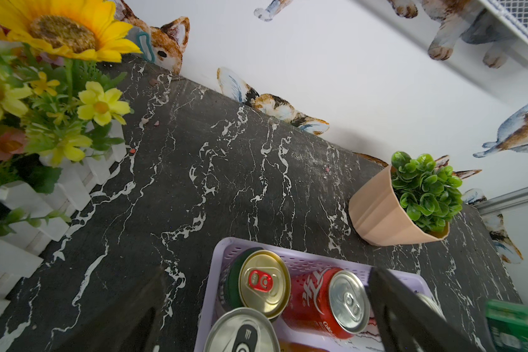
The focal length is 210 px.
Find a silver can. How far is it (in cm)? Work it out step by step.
Position in the image: (241, 331)
Edge pixels: (211, 329), (273, 329)
Size in pixels = 273 - 211 = 62 px
Real size ≈ 4.8 cm
Distance from the camera = focal length × real size / size in pixels = 210 × 4.8 / 62 = 16.3 cm
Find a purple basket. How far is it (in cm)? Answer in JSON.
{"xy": [300, 261], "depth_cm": 26.7}
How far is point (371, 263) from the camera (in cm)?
41.1
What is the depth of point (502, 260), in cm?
61.6
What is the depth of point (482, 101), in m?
0.440
